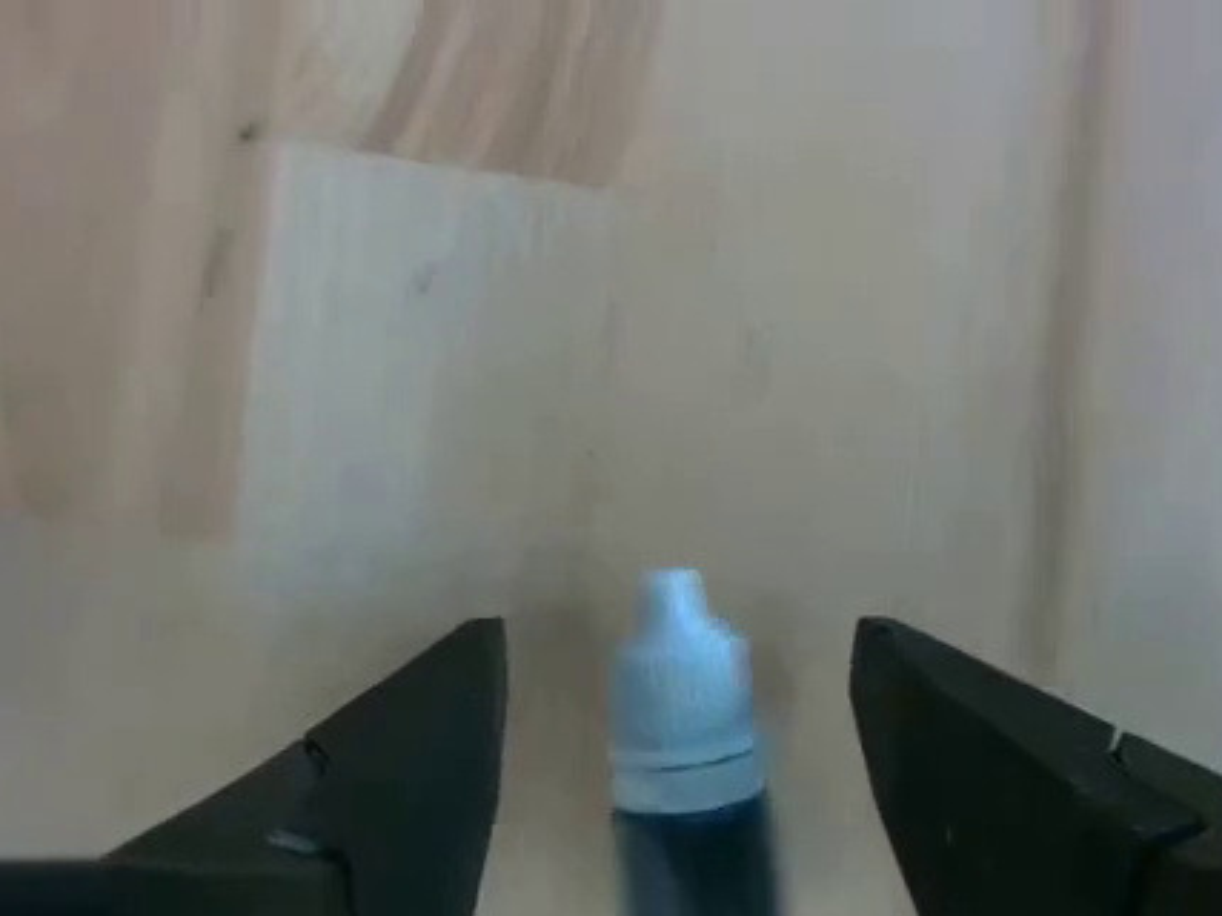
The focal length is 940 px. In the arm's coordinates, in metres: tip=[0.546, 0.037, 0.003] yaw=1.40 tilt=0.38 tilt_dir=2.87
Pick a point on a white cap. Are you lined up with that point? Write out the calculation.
White cap: pixel (685, 802)
Going straight down, the gripper lands at: (701, 671)
Error right in the picture ≈ -0.003 m
Error up in the picture ≈ -0.012 m
Picture right, in the arm's axes = (cos(yaw), sin(yaw)) = (cos(1.40), sin(1.40)) = (0.170, 0.985)
Picture up, in the arm's axes = (-sin(yaw), cos(yaw)) = (-0.985, 0.170)
Move = error right × picture right + error up × picture up = -0.003 × (0.170, 0.985) + (-0.012) × (-0.985, 0.170) = (0.011, -0.005) m
Target = tip + move = (0.546, 0.037) + (0.011, -0.005) = (0.557, 0.032) m
Distance to move = √(0.011² + (-0.005)²) = 0.012 m
Lined up (within 0.02 m)? 0.012 < 0.02, so yes
